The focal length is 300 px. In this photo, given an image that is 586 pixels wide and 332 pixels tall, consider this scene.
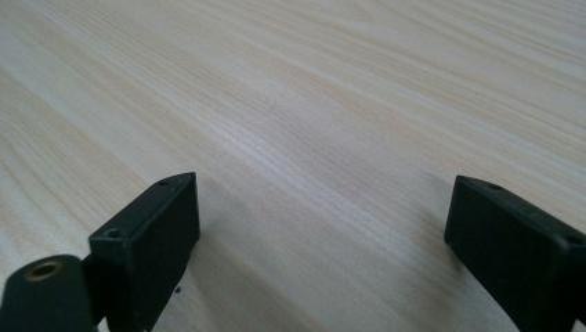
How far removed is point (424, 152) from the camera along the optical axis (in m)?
0.119

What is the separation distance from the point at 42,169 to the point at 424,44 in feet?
0.579

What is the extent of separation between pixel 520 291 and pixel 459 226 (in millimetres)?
23

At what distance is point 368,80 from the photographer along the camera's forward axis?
0.136 m

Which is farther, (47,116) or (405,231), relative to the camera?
(47,116)

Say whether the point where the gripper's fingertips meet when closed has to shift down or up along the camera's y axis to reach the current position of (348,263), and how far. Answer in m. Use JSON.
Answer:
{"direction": "down", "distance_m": 0.026}

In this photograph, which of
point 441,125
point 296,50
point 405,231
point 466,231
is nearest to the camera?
point 466,231

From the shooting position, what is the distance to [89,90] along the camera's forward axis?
5.28 inches

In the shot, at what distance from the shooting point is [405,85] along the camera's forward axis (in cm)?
13.5

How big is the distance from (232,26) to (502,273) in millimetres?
151

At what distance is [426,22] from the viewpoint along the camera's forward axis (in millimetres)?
155

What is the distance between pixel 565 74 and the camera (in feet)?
0.452

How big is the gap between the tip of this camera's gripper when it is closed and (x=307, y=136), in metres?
0.021

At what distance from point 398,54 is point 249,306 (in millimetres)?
128

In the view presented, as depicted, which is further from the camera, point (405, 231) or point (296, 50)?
point (296, 50)

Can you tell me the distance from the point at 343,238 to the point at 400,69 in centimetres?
8.5

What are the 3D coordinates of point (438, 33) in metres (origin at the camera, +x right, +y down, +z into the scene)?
(0.074, -0.067, 0.151)

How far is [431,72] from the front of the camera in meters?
0.139

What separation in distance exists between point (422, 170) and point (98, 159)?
126 mm

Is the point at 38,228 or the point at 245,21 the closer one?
the point at 38,228

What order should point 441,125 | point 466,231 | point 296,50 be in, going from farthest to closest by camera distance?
1. point 296,50
2. point 441,125
3. point 466,231

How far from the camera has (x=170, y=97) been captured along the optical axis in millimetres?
132

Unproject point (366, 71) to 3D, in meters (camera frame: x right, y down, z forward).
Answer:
(0.034, -0.044, 0.139)

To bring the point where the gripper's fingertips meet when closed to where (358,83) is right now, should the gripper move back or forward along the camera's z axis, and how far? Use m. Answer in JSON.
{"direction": "forward", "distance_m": 0.023}

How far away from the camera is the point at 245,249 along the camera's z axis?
0.102 m

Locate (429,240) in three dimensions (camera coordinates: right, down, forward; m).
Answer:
(0.047, 0.026, 0.103)

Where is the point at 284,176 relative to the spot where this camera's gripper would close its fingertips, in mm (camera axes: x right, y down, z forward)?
(-12, -3, 2)
